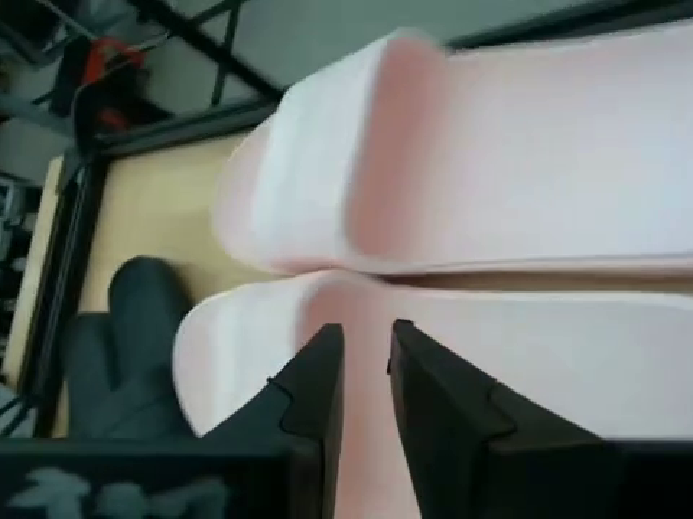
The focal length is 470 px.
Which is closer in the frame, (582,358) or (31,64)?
(582,358)

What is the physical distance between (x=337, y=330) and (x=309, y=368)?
22 millimetres

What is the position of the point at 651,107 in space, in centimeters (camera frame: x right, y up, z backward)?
(9.2, 4.6, -14.5)

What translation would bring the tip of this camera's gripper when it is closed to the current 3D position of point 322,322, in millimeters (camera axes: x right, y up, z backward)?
(-13, -5, -67)

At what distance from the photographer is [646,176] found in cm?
14.1

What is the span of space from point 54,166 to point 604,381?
26.67 inches

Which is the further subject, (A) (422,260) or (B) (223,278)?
(B) (223,278)

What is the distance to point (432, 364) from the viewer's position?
3.24 inches

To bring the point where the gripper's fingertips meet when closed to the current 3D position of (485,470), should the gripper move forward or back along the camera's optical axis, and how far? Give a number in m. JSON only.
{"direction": "back", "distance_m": 0.050}

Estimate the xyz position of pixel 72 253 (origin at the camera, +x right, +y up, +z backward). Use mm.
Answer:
(-304, 7, -496)

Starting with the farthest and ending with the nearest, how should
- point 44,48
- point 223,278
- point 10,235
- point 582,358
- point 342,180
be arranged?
point 44,48 → point 10,235 → point 223,278 → point 342,180 → point 582,358

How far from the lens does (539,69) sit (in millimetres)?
170

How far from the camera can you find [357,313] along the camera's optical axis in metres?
0.181

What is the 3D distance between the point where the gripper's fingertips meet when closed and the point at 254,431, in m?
0.054

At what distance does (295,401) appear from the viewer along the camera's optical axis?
0.218 ft

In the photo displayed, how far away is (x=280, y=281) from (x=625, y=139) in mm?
131

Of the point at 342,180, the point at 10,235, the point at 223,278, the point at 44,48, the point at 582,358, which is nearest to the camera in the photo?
the point at 582,358

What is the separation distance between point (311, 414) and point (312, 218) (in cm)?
12.3

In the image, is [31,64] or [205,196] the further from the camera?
[31,64]

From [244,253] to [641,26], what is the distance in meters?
0.208

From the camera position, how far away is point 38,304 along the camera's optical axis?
51.8cm

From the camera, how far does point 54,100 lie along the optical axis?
2.220 m

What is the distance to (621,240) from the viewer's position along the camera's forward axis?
5.61 inches

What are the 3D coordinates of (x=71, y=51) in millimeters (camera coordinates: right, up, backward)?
(-1388, 1053, -2247)

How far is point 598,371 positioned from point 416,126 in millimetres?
107

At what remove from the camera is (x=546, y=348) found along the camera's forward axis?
15.5cm

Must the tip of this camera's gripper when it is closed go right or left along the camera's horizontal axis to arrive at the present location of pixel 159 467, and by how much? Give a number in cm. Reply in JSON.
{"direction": "left", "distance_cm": 1.8}
